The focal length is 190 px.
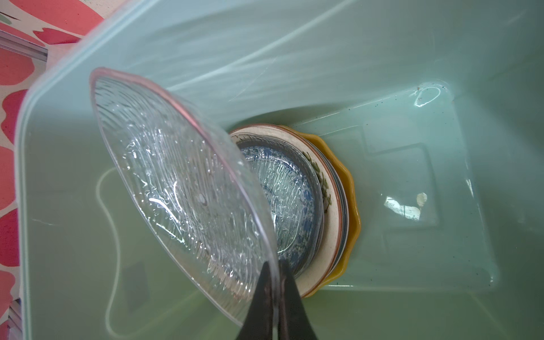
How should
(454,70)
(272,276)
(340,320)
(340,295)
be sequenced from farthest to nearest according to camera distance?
(340,295) → (340,320) → (454,70) → (272,276)

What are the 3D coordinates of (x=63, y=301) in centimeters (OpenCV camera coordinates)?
(-15.6, 9.6, 14.0)

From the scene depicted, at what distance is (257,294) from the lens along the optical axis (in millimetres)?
70

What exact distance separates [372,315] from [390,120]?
0.636ft

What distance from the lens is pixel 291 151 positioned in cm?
19.6

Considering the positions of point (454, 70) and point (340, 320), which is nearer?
point (454, 70)

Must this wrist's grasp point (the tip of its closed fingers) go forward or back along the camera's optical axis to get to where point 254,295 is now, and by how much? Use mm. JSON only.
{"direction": "back", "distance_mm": 25}

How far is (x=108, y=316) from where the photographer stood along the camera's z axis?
0.160 meters

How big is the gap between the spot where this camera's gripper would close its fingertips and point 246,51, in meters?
0.120

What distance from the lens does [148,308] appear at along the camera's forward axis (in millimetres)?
187

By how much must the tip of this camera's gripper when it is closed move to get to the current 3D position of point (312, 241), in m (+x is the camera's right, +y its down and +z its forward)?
(0.039, 0.024, 0.096)

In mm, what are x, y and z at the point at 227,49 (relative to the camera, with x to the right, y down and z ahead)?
(-29, -65, 117)

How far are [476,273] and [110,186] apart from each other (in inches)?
14.12

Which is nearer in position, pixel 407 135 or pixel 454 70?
pixel 454 70

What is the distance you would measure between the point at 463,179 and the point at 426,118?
66 mm

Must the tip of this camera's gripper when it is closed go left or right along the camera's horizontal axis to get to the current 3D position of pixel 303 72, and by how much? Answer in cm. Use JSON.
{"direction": "right", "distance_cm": 2.4}

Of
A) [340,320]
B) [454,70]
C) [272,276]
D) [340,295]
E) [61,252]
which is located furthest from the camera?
[340,295]

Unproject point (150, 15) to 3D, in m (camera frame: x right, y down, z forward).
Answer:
(-0.060, -0.066, 0.091)

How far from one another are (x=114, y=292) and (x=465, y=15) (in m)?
0.322

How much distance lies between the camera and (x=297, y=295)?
0.227 feet

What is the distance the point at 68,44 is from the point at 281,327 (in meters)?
0.779

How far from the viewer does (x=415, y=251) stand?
0.204 metres

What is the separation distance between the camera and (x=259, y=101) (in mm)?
185

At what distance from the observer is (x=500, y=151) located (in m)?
0.152

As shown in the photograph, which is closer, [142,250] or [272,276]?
[272,276]

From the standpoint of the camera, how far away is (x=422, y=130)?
8.03 inches

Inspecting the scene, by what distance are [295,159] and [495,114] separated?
16.3 cm
